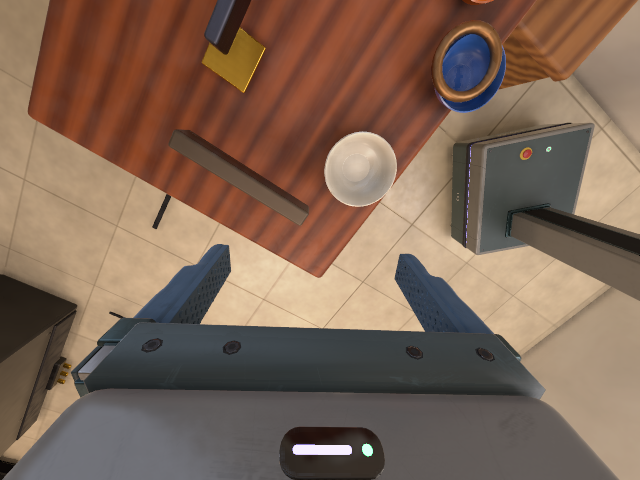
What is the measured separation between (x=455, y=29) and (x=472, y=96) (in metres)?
0.097

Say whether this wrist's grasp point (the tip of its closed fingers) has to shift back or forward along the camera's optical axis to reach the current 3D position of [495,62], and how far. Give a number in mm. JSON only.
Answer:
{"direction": "forward", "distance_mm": 209}

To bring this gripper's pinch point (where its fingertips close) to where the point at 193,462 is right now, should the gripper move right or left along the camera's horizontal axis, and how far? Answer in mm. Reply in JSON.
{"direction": "left", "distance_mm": 19}

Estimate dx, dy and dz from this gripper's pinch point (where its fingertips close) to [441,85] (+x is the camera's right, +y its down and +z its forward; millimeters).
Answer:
(194, -258, 220)

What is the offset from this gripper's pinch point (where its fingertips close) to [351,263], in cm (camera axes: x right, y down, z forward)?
(19.2, 12.6, 130.1)

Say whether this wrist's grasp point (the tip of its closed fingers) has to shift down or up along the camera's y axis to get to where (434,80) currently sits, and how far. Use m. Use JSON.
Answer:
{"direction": "up", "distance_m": 0.266}

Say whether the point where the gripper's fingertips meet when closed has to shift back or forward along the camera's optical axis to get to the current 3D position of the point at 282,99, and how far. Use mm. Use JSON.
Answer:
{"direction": "forward", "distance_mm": 273}

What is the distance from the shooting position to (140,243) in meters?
1.369

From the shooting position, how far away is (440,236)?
55.61 inches

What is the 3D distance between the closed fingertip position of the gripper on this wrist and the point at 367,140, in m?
0.354

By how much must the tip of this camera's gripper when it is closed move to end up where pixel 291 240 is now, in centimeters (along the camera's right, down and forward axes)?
(-6.0, -1.4, 38.2)

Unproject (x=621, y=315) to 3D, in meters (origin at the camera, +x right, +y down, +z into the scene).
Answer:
(1.843, 0.462, 1.491)

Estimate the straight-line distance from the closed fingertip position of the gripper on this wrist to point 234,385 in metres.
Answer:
0.110

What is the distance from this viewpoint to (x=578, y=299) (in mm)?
1629

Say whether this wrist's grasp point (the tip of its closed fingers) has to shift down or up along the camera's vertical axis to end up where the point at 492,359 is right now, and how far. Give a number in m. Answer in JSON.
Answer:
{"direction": "down", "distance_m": 0.019}

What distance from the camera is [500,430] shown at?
50mm

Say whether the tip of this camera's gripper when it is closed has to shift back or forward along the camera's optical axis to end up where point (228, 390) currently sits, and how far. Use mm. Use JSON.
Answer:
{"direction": "back", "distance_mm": 106}

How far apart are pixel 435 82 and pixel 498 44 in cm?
9.6

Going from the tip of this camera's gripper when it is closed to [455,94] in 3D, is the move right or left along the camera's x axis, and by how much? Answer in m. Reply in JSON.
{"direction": "right", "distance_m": 0.219}

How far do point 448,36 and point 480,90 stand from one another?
94 millimetres
